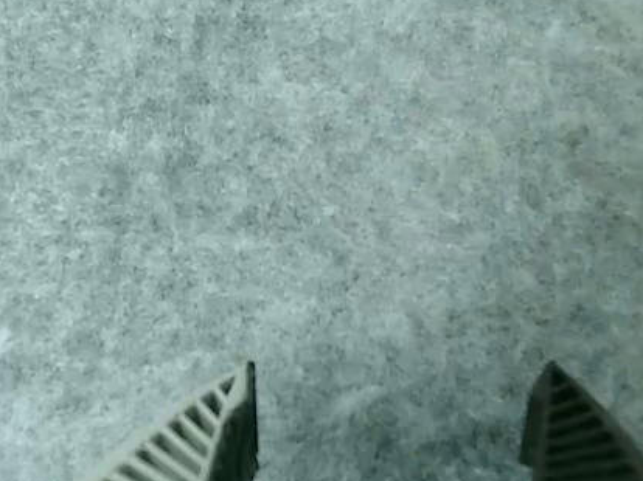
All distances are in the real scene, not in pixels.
Straight-line distance, the spot at column 235, row 141 to the spot at column 392, row 480: 0.077 metres.
The camera sees the spot at column 235, row 141 at a depth of 0.152 metres.
The spot at column 224, row 8 has a depth from the camera of 0.161 metres.
A string stretched from the spot at column 423, row 424 to the spot at column 145, row 273 would measure 0.064 metres.
In the real scene, the spot at column 592, row 197 and the spot at column 224, row 8 are separated by 0.090 metres, point to point.
The depth at the spot at column 423, row 424 is 0.135 metres.
